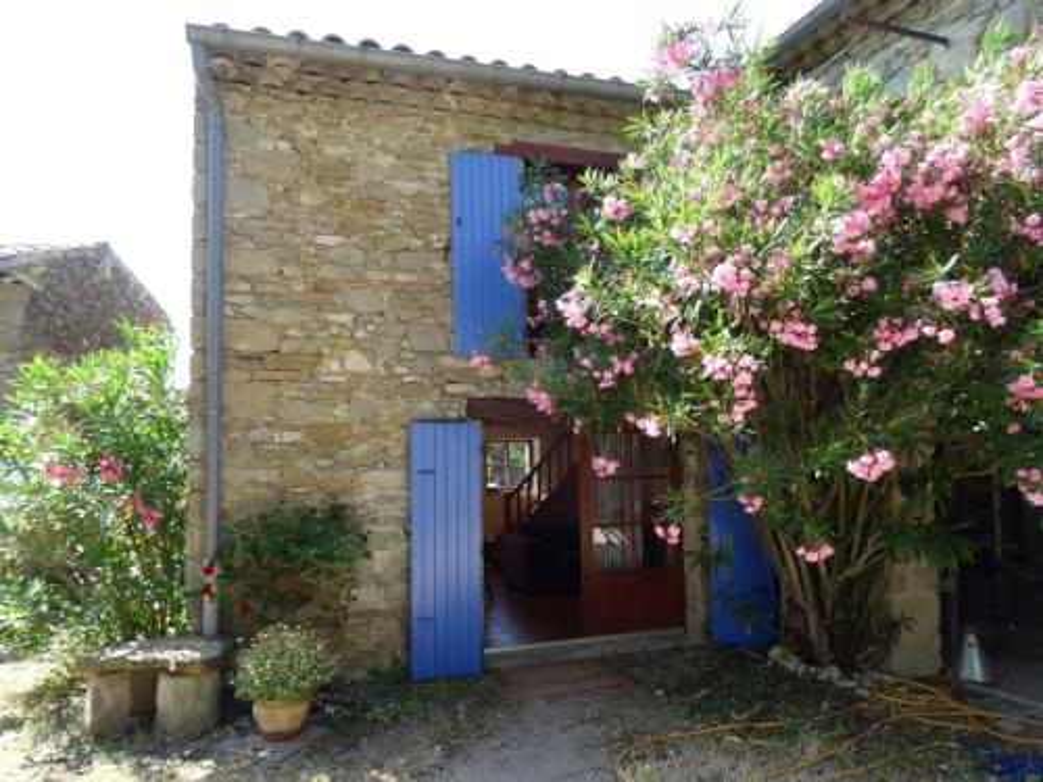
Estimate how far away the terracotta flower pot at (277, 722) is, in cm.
414.5
